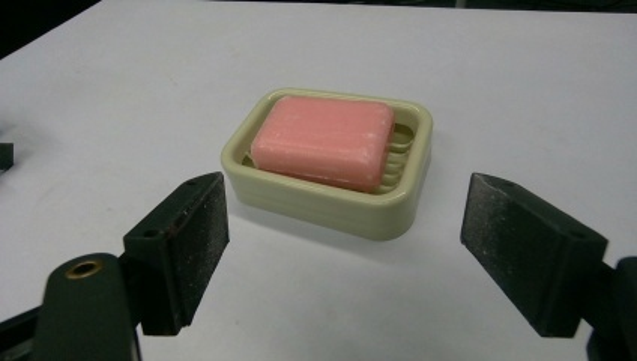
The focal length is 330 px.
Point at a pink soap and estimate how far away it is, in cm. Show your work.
Location: (322, 139)
Endpoints: (263, 124), (385, 150)
Span in pixels = √((385 − 263)² + (150 − 124)²) = 125 px
Real span ≈ 7.4 cm
Distance from the camera = focal length × real span / span in pixels = 330 × 7.4 / 125 = 19.5 cm
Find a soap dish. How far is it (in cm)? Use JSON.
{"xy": [374, 214], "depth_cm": 17.1}
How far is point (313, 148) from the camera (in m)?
0.179
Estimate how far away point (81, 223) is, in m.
0.237
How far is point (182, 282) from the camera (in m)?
0.070
